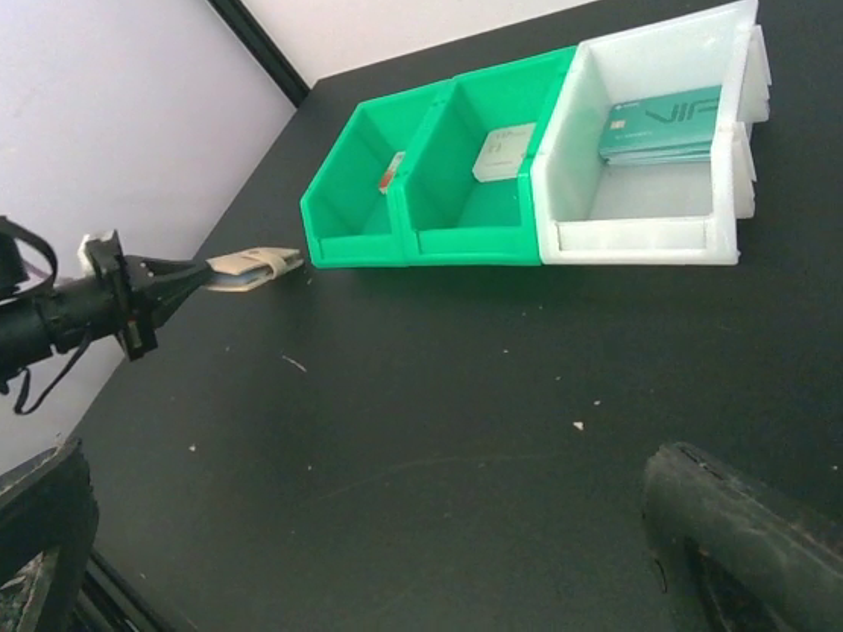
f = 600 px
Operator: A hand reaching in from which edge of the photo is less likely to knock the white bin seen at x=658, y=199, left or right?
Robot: left
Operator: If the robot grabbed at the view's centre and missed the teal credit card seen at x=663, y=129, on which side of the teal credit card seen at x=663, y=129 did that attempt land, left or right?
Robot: left
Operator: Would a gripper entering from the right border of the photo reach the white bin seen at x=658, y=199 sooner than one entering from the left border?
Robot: yes
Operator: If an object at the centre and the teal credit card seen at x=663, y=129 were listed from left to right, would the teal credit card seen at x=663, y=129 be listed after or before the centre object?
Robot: after
